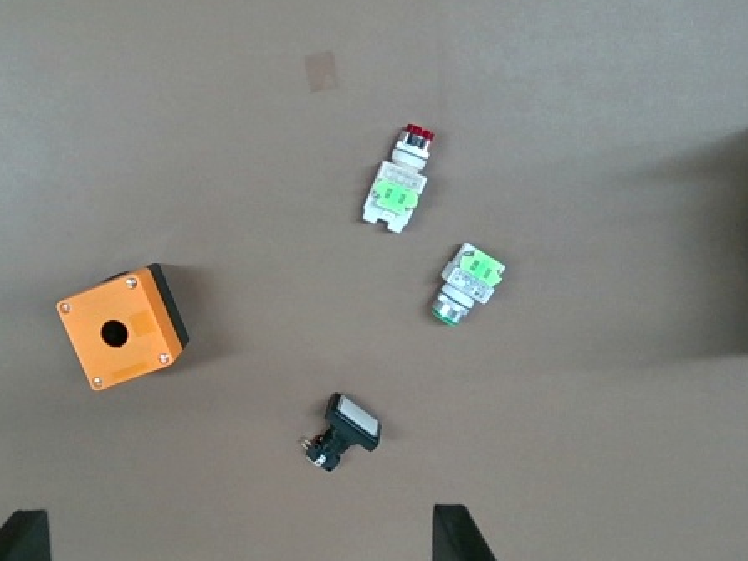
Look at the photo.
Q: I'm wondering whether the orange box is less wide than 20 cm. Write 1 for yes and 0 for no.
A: 1
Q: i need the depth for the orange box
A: roughly 50.3 cm
